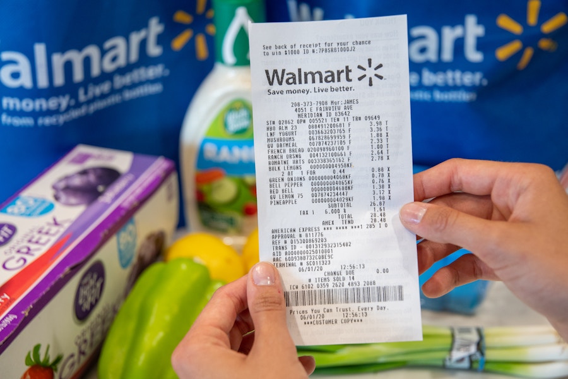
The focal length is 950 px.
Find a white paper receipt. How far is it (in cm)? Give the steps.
Position in the image: (337, 175)
Edges: (322, 21), (353, 342)
Size in the image = √((353 − 322)² + (342 − 21)²) = 322 px
Physical size ≈ 17.3 cm
Depth = focal length × physical size / size in the image = 950 × 17.3 / 322 = 51.0 cm
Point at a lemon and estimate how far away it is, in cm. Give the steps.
Position in the image: (209, 255)
Edges: (175, 241), (245, 271)
Size in the image = √((245 − 175)² + (271 − 241)²) = 76 px
Physical size ≈ 5.4 cm
Depth = focal length × physical size / size in the image = 950 × 5.4 / 76 = 67.5 cm
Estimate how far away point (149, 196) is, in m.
0.667
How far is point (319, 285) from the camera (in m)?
0.510
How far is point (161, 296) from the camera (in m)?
0.623
